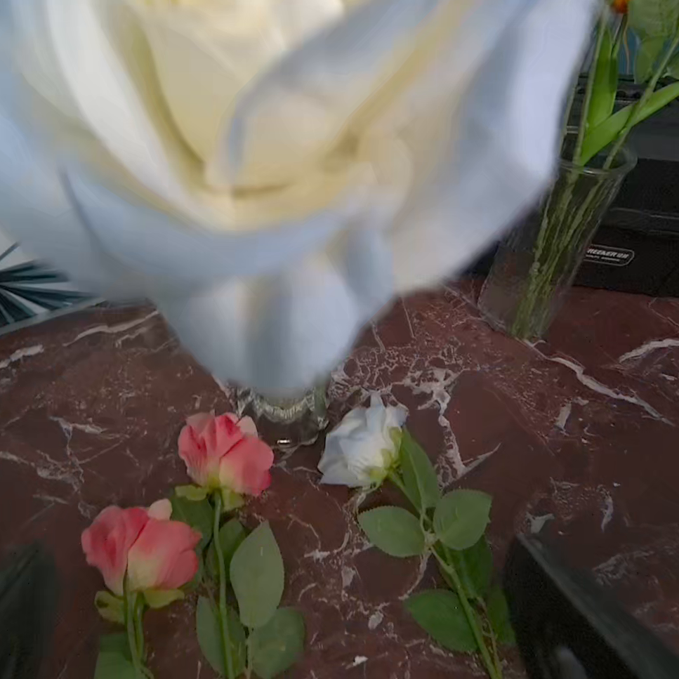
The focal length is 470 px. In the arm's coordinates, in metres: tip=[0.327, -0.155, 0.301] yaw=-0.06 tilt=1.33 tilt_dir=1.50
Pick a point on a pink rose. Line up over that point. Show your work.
Pink rose: pixel (226, 456)
Going straight down, the gripper lands: below the image
Error right in the image ≈ -0.034 m
Error up in the image ≈ 0.164 m
Image right, in the arm's axes = (cos(yaw), sin(yaw)) = (cos(-0.06), sin(-0.06)) = (0.998, -0.060)
Image up, in the arm's axes = (-sin(yaw), cos(yaw)) = (0.060, 0.998)
Move = error right × image right + error up × image up = -0.034 × (0.998, -0.060) + 0.164 × (0.060, 0.998) = (-0.024, 0.166) m
New position = tip + move = (0.327, -0.155) + (-0.024, 0.166) = (0.303, 0.011) m
Distance to move = √((-0.024)² + 0.166²) = 0.168 m
Lined up already (within 0.02 m)? 0.168 ≥ 0.02, so no
